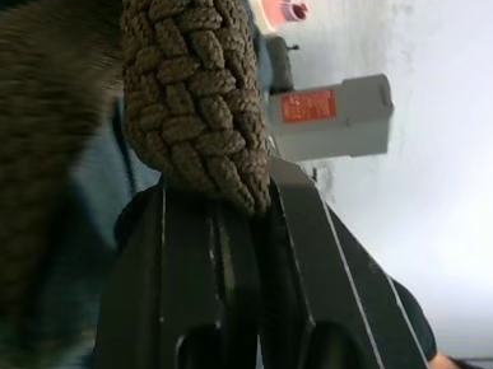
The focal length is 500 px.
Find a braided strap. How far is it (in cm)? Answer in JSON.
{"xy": [194, 107], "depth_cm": 7.0}
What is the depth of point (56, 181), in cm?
9.1
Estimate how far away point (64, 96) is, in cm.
9.9
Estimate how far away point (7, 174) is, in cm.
9.0
